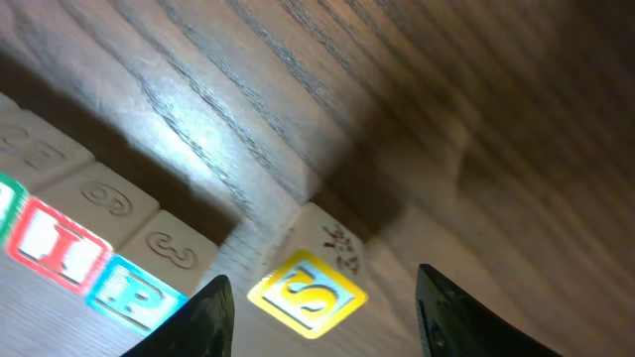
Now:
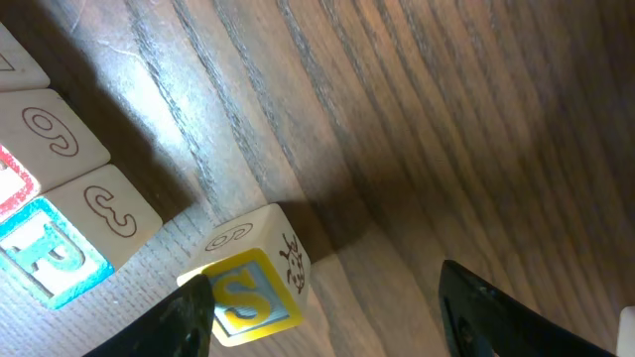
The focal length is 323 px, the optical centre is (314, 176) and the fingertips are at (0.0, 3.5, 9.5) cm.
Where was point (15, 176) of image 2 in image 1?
[92, 243]
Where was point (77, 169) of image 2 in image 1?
[136, 222]
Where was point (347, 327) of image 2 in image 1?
[407, 299]
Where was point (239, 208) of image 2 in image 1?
[277, 218]
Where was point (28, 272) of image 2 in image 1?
[125, 314]
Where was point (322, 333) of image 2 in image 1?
[385, 310]
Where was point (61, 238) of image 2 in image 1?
[140, 283]
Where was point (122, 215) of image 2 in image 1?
[182, 251]
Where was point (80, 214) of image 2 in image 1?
[149, 260]
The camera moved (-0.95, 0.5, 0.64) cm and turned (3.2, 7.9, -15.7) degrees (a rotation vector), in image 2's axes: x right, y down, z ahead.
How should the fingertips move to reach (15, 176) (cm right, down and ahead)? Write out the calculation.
Match in image 1: (92, 243)
Lens distortion: small
Without the rotation = (92, 243) rotated by (-3.2, -7.9, 15.7) degrees = (3, 193)
Disparity in y = 193 - 176 = 17 px
Pixels from centre = 193 - 176 = 17 px
Depth = (focal length · move down - pixels from centre · move ahead) / disparity = (323 · 0.5 - 17 · 0.64) / 17 = (161.5 - 10.88) / 17 = 150.62 / 17 = 8.9 cm
Right of the camera = (x - centre x) · depth / focal length = (15 - 314) · 8.9 / 323 = -8.2 cm
Down from the camera = (y - centre y) · depth / focal length = (176 - 176) · 8.9 / 323 = 0.0 cm
From the fingertips = (right, down, depth) - fingertips = (-8.2, 0.0, 8.9) - (0.0, 3.5, 9.5) = (-8.2, -3.5, -0.6) cm
Between the fingers? no
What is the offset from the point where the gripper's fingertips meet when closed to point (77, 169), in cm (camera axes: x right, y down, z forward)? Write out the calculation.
Match in image 1: (136, 222)
Lens distortion: small
Without the rotation = (136, 222) rotated by (-3.2, -7.9, 15.7) degrees = (63, 184)
Disparity in y = 184 - 169 = 15 px
Pixels from centre = 184 - 176 = 8 px
Depth = (focal length · move down - pixels from centre · move ahead) / disparity = (323 · 0.5 - 8 · 0.64) / 15 = (161.5 - 5.12) / 15 = 156.38 / 15 = 10.4 cm
Right of the camera = (x - centre x) · depth / focal length = (77 - 314) · 10.4 / 323 = -7.6 cm
Down from the camera = (y - centre y) · depth / focal length = (169 - 176) · 10.4 / 323 = -0.2 cm
From the fingertips = (right, down, depth) - fingertips = (-7.6, -0.2, 10.4) - (0.0, 3.5, 9.5) = (-7.6, -3.7, 0.9) cm
Between the fingers? no
